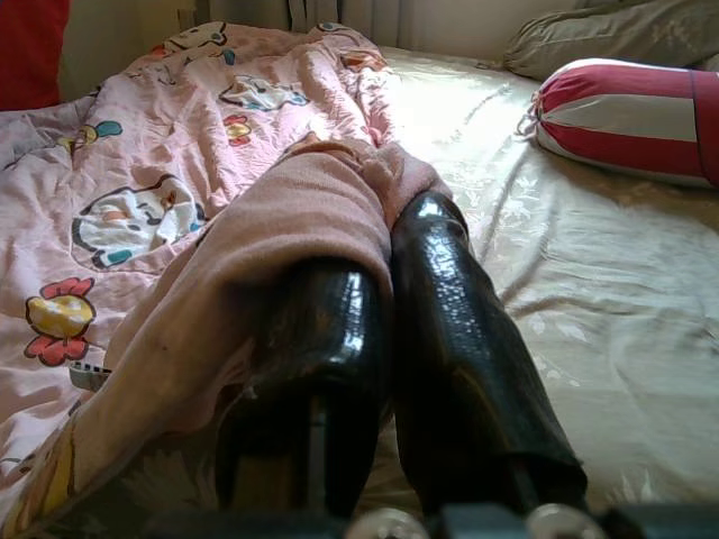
Query: What is the true 3D distance from the surface at (166, 230) to the surface at (362, 118)?
Result: 0.500 metres
Query: The surface at (236, 177) is it farther from camera than the surface at (166, 230)? Answer yes or no.
Result: yes
Query: Depth of the surface at (498, 180) from the viewer?
Result: 0.869 metres
Query: Which is further off, the surface at (592, 453) or the surface at (41, 23)?
Result: the surface at (41, 23)
Query: Which is the far one, the surface at (362, 118) or the surface at (700, 480)?
Result: the surface at (362, 118)
Query: The surface at (236, 177) is how far from the surface at (592, 453)?
Result: 0.621 metres
